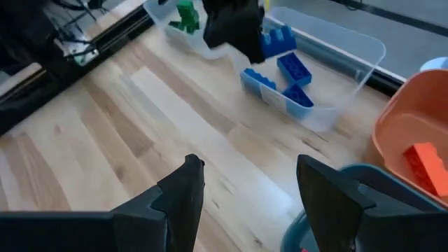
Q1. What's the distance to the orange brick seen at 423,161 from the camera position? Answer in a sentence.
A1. In camera coordinates, the orange brick seen at 423,161 has a depth of 270 mm.

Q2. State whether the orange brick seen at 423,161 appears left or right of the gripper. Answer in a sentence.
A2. The orange brick seen at 423,161 lies to the gripper's right.

